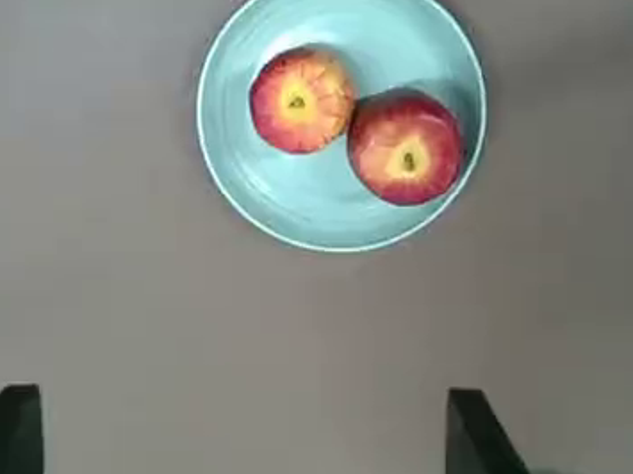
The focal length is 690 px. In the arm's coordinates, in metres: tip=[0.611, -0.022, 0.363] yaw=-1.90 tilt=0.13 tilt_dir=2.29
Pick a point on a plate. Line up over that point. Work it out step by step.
Plate: pixel (255, 195)
Going straight down, the gripper lands at: (309, 143)
Gap right in the picture ≈ -0.042 m
Gap up in the picture ≈ -0.049 m
Picture right, in the arm's axes = (cos(yaw), sin(yaw)) = (cos(-1.90), sin(-1.90)) = (-0.323, -0.946)
Picture up, in the arm's axes = (-sin(yaw), cos(yaw)) = (0.946, -0.323)
Move = gap right * picture right + gap up * picture up = -0.042 * (-0.323, -0.946) + (-0.049) * (0.946, -0.323) = (-0.033, 0.056) m
New position = tip + move = (0.611, -0.022) + (-0.033, 0.056) = (0.578, 0.034) m
Length of the move = sqrt((-0.033)^2 + 0.056^2) = 0.065 m
Lined up before moving (within 0.02 m)? 0.065 >= 0.02, so no
